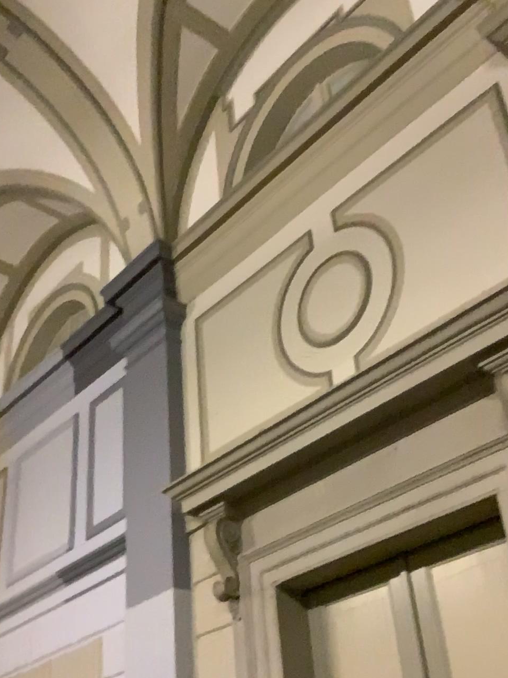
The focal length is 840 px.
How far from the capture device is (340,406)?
4369 mm

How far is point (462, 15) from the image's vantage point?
16.1 ft

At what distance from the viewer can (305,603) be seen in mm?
4815

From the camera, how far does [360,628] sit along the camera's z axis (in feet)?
14.7

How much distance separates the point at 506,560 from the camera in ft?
12.9

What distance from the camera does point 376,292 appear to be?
16.0 ft

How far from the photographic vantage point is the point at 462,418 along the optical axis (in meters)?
4.04

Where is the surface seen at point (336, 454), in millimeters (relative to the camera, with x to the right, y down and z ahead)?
(454, 629, 4595)

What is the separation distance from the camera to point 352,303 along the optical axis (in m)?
5.02

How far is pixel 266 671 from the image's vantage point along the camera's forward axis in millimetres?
4527

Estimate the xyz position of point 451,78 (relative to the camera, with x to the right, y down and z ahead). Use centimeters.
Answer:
(114, -150, 496)

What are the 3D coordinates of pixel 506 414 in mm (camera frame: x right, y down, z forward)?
(1145, 343, 3826)
